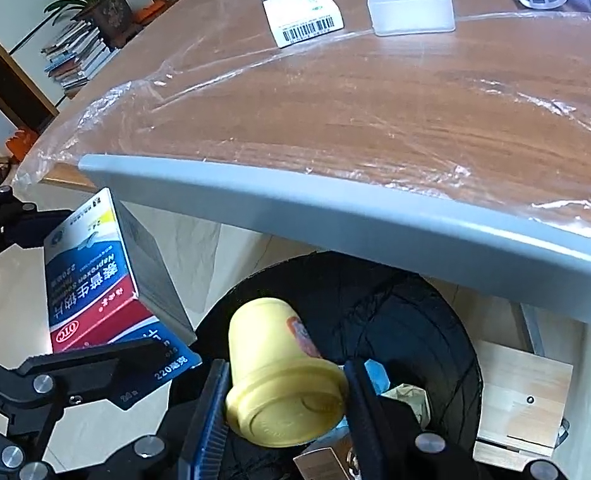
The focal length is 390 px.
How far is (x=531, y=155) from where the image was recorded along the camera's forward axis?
0.14 metres

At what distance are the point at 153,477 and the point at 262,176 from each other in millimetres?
118

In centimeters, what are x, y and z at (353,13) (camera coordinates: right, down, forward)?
(4.4, -17.5, 26.0)

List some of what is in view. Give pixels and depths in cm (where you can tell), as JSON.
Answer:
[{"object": "yellow cup", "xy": [282, 379], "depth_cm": 9.4}, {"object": "crumpled pale wad", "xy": [409, 398]}, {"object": "black-lined bin", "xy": [434, 322], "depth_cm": 27.9}, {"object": "small tan card", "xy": [323, 467], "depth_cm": 33.8}, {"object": "blue scrap", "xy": [377, 376]}]

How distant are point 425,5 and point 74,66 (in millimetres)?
1646

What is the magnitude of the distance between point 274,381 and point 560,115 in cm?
17.3

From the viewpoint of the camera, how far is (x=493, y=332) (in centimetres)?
82.1

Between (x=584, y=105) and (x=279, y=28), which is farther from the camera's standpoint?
(x=279, y=28)

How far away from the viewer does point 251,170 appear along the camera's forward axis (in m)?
0.16

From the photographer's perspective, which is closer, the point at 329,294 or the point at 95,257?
the point at 95,257

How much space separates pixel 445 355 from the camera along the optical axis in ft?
0.93

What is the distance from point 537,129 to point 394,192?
87 millimetres

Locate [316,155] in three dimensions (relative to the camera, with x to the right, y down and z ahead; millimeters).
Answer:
(10, -40, 181)

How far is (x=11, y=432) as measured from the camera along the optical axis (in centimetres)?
8.5

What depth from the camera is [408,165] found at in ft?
0.52

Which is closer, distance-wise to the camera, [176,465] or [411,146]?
[176,465]

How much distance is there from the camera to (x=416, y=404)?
1.142ft

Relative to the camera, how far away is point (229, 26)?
32.2 centimetres
